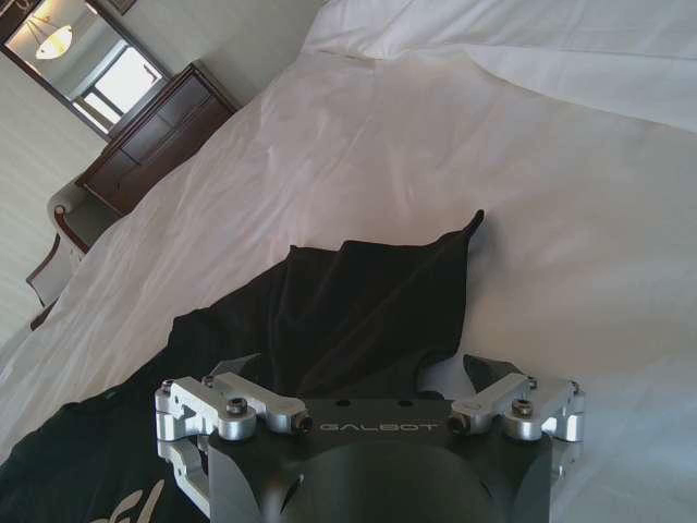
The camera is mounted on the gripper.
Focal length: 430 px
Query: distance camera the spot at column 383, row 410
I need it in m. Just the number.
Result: 0.131
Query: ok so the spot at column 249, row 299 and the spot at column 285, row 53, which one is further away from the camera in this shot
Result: spot at column 285, row 53
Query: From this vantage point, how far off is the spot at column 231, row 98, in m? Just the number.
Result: 3.102
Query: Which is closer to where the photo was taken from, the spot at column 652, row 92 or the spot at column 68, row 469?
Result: spot at column 652, row 92
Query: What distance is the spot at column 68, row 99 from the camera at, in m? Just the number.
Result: 2.902
